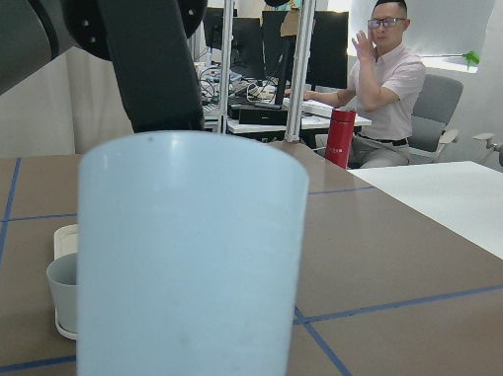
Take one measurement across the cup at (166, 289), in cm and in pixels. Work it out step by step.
True size ≈ 6.8 cm
Edges: (80, 289), (296, 291)
Size in pixels = √((296 - 80)² + (291 - 289)²) = 216 px
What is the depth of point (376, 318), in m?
0.607
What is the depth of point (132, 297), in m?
0.128
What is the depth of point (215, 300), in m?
0.126
